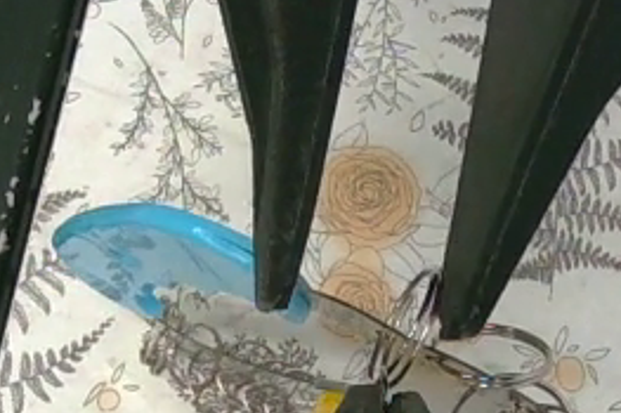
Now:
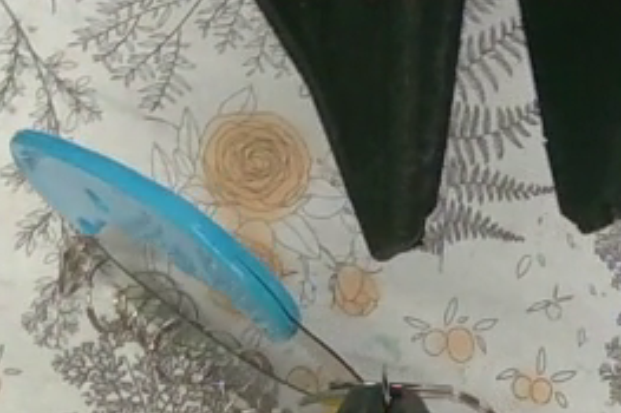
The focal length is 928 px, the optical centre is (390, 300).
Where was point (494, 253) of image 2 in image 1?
[606, 283]
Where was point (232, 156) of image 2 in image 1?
[344, 188]
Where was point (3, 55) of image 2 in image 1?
[135, 97]
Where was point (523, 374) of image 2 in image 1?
out of view
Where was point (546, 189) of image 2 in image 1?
out of view
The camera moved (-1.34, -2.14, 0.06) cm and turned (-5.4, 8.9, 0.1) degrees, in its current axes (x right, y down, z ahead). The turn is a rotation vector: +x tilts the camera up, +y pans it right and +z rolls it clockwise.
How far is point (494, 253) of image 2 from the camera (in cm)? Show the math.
Same point in image 1: (606, 283)
Lens distortion: small
Corrected for the turn = (606, 283) rotated by (5.4, -8.9, -0.1) degrees = (459, 196)
Shift in y = 196 - 253 = -57 px
Pixels from centre = 196 - 300 = -104 px
Depth = (focal length * move down - pixels from centre * move ahead) / shift = (928 * (-2.14) - (-104) * 0.06) / (-57) = (-1985.92 - (-6.24)) / (-57) = -1979.68 / (-57) = 34.7 cm
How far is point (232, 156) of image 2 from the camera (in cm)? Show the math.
Same point in image 1: (344, 188)
Lens distortion: small
Corrected for the turn = (344, 188) rotated by (5.4, -8.9, -0.1) degrees = (195, 95)
Shift in y = 95 - 156 = -61 px
Pixels from centre = 95 - 300 = -205 px
Depth = (focal length * move down - pixels from centre * move ahead) / shift = (928 * (-2.14) - (-205) * 0.06) / (-61) = (-1985.92 - (-12.3)) / (-61) = -1973.62 / (-61) = 32.4 cm
